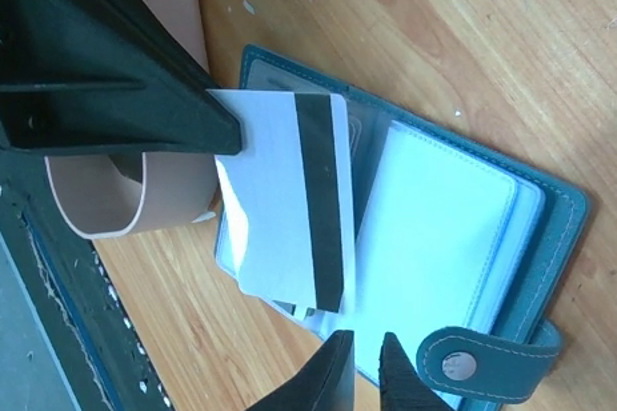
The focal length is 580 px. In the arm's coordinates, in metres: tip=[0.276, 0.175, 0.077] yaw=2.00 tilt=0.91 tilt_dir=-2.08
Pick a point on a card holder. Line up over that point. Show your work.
Card holder: pixel (484, 367)
Where the gripper would land: (463, 305)
Error right in the picture: about 0.020 m
Error up in the picture: about -0.010 m
Picture right, in the arm's axes = (cos(yaw), sin(yaw)) = (cos(2.00), sin(2.00)) = (-0.416, 0.909)
Picture up, in the arm's axes = (-sin(yaw), cos(yaw)) = (-0.909, -0.416)
Move = error right * picture right + error up * picture up = 0.020 * (-0.416, 0.909) + (-0.010) * (-0.909, -0.416) = (0.001, 0.022) m
Goal = tip + move = (0.276, 0.175) + (0.001, 0.022) = (0.277, 0.197) m
Distance to move = sqrt(0.001^2 + 0.022^2) = 0.022 m
Already lined up (within 0.02 m)? 0.022 >= 0.02, so no
